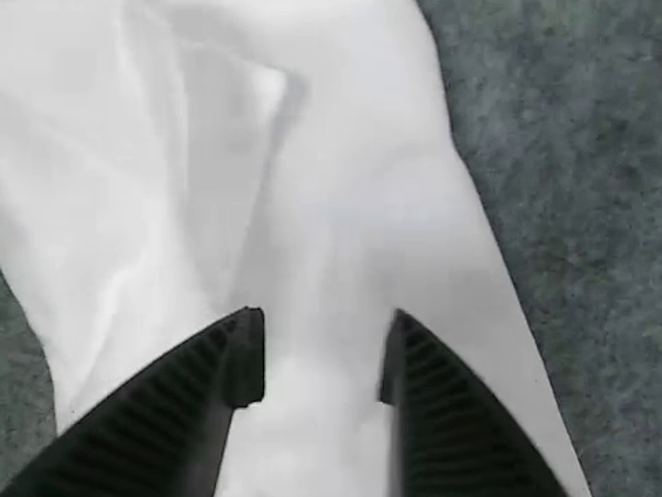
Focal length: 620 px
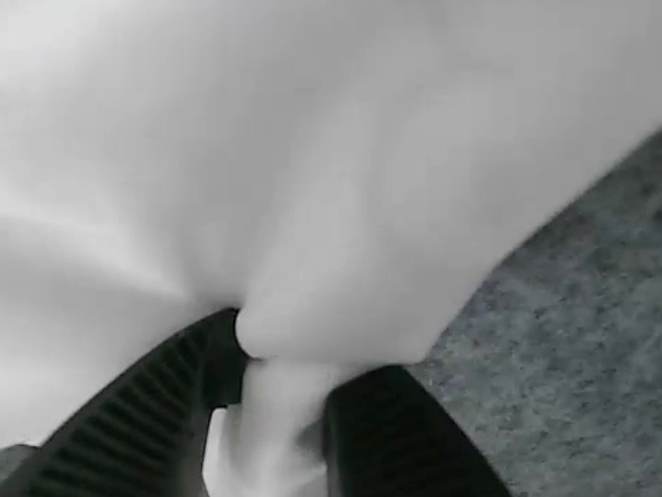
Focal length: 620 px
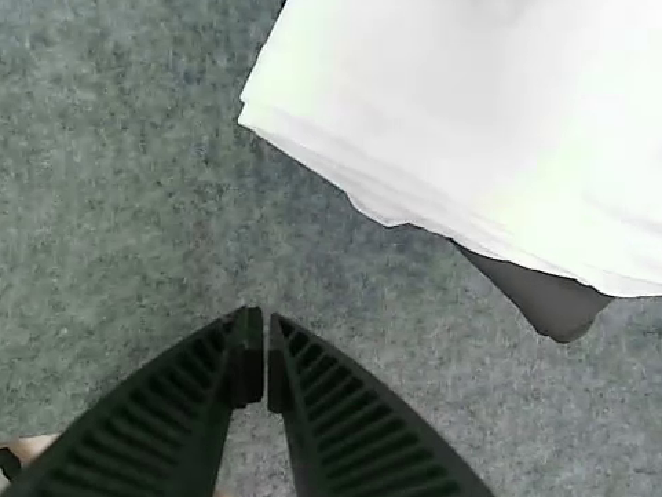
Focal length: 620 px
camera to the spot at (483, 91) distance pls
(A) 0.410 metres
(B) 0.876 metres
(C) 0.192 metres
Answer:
C
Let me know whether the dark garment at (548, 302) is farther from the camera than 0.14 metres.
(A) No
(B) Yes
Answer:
B
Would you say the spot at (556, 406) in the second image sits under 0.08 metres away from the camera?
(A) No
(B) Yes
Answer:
A
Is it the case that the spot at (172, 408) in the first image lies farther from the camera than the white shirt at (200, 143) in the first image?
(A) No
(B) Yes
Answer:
A
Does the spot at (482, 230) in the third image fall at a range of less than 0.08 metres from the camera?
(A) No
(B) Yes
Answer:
A
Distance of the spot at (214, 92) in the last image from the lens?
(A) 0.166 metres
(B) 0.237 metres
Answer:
B
